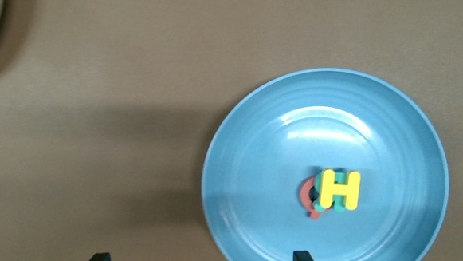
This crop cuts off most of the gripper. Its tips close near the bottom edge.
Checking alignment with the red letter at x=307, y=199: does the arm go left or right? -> Right, no doubt.
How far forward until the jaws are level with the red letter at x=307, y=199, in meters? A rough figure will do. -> About 0.10 m.
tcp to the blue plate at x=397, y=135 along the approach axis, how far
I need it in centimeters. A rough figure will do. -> 10 cm from the fingertips.
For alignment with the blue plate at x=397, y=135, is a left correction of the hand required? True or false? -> False.
